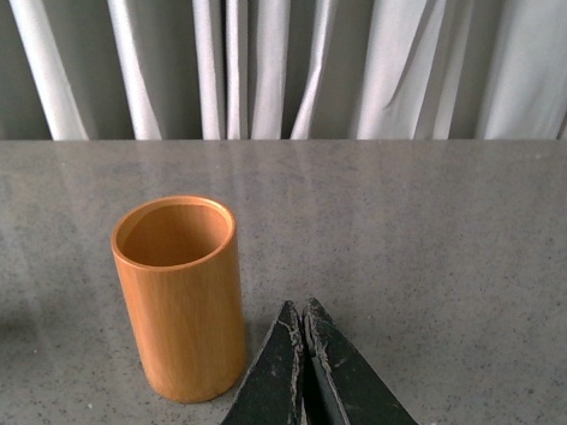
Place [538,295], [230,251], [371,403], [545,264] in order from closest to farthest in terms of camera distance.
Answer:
[371,403] < [230,251] < [538,295] < [545,264]

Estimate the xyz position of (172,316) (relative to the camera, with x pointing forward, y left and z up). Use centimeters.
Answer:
(29.6, 6.9, -6.5)

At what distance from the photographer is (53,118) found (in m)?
0.682

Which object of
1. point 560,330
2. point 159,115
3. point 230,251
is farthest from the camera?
point 159,115

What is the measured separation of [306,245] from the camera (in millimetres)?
501

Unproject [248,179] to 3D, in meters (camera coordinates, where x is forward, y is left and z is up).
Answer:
(0.608, 0.046, 0.042)

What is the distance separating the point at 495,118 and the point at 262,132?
1.089 ft

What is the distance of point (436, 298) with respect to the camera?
0.439 meters

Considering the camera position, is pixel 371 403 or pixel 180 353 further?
pixel 180 353

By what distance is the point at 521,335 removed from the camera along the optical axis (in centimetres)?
40.5

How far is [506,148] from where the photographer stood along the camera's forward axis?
0.682 metres

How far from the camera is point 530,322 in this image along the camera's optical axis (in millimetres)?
416

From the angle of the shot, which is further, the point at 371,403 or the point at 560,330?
the point at 560,330

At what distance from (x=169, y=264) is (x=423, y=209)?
1.054 feet

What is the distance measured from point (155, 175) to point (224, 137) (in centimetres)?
13.4

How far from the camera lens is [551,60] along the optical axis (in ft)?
2.039

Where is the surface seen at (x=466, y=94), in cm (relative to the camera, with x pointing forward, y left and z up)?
(67.6, -25.5, 16.6)

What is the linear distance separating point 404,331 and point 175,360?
194mm

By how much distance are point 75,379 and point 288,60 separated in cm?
46.2

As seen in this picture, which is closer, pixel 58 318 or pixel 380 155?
pixel 58 318

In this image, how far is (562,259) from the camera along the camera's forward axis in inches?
19.11

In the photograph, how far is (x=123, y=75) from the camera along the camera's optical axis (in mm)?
652

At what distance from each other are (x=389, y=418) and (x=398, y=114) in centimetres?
64.3
